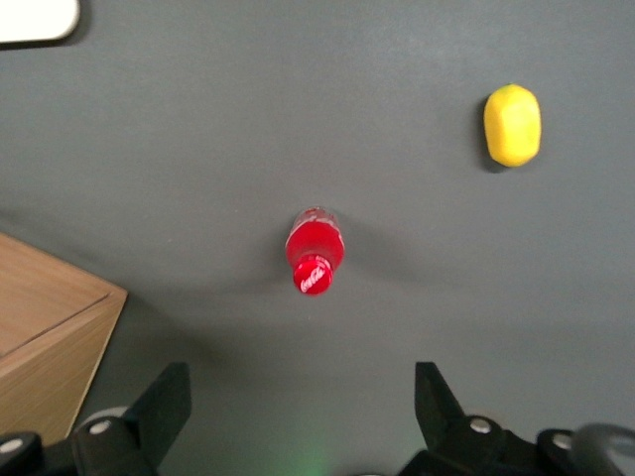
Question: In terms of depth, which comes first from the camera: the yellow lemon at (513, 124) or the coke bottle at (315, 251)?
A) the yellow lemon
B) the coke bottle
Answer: B

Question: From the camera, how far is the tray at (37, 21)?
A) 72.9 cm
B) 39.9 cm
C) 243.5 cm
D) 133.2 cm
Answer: B

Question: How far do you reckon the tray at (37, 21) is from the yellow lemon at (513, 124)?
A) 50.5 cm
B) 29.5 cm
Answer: A

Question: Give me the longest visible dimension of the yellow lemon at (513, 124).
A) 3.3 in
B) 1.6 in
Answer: A

